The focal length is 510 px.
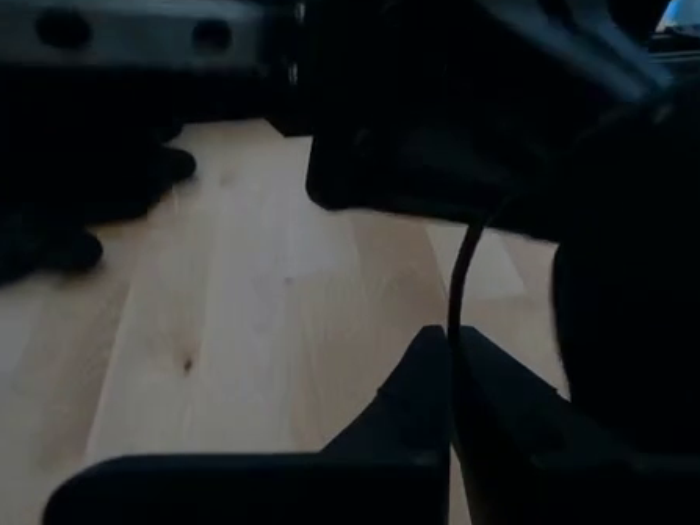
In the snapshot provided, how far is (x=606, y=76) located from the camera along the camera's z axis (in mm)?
75

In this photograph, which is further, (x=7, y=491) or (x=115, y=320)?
(x=115, y=320)

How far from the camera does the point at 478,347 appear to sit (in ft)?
0.30

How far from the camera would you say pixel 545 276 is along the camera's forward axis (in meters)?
0.28

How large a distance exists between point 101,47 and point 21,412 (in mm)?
220

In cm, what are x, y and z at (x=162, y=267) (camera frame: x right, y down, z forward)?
(-10.8, 0.3, 30.5)

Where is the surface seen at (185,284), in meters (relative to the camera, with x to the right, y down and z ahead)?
(-0.091, 0.012, 0.293)

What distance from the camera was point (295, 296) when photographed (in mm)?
281

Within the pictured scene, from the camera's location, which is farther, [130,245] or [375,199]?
[130,245]

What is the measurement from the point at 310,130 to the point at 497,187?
3.4 cm

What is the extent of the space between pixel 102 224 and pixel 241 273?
10.8cm

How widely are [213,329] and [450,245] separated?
0.14 m

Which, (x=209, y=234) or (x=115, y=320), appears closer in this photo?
(x=115, y=320)

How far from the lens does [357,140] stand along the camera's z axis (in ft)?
0.30

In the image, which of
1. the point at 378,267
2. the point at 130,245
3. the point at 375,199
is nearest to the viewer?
the point at 375,199

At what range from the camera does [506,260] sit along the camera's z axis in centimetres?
28.9

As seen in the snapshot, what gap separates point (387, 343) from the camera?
0.25 meters

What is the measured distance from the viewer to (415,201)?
0.302 ft

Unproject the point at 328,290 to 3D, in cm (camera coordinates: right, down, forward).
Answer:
(-1.1, 1.6, 28.2)

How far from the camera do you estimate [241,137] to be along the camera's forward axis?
409 mm

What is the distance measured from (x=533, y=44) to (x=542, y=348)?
19.7 cm

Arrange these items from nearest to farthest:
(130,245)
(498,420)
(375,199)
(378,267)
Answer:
(498,420) < (375,199) < (378,267) < (130,245)
